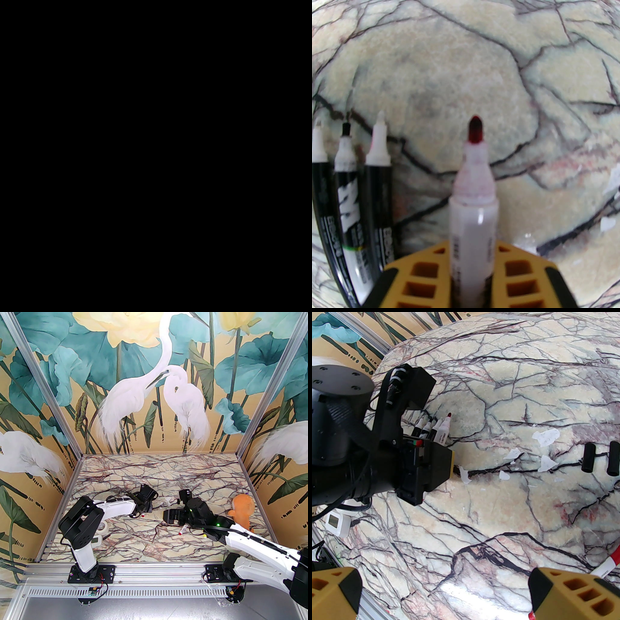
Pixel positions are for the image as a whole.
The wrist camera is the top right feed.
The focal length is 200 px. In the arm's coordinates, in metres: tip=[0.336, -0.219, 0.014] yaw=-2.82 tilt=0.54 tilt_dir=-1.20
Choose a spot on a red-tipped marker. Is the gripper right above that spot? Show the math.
Red-tipped marker: at (474, 192)
Spot straight below the gripper: (460, 240)
Offset right in the image: about 0.005 m
Offset up in the image: about 0.031 m
Image right, in the arm's axes = (cos(yaw), sin(yaw)) = (cos(-2.82), sin(-2.82)) = (-0.949, -0.316)
Image up, in the arm's axes = (-sin(yaw), cos(yaw)) = (0.316, -0.949)
Move = offset right * image right + offset up * image up = 0.005 * (-0.949, -0.316) + 0.031 * (0.316, -0.949) = (0.005, -0.031) m
Target = tip + move = (0.336, -0.219) + (0.005, -0.031) = (0.341, -0.250) m
Length of the move = sqrt(0.005^2 + (-0.031)^2) = 0.031 m
Lined up (within 0.02 m)? 0.031 >= 0.02, so no
